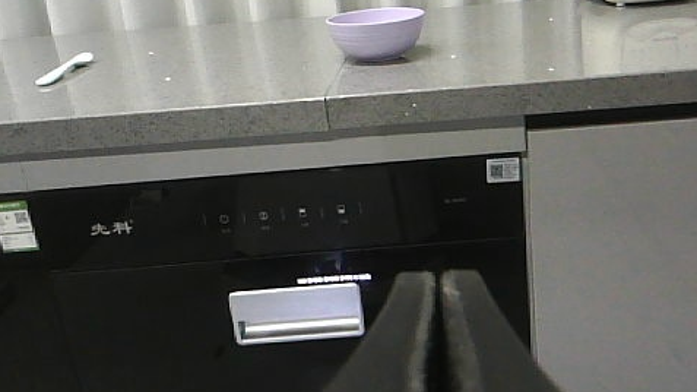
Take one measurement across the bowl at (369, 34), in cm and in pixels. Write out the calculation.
Actual span ≈ 11.7 cm
Endpoints: (330, 34), (418, 34)
Span in the image = 418 - 330 = 88 px
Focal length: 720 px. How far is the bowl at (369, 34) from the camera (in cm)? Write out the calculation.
Depth = focal length × actual span / span in the image = 720 × 11.7 / 88 = 95.7 cm
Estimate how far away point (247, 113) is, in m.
0.81
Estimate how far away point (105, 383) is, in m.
0.97
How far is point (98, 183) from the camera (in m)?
0.87
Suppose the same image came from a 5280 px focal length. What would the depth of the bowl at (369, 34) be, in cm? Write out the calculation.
Depth = focal length × actual span / span in the image = 5280 × 11.7 / 88 = 702.0 cm
